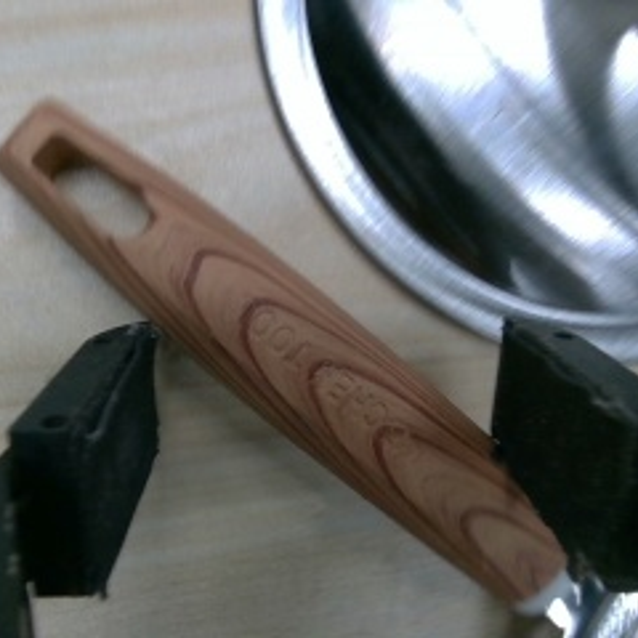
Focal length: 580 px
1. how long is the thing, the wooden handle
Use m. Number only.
0.115
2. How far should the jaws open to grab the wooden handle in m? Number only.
0.022
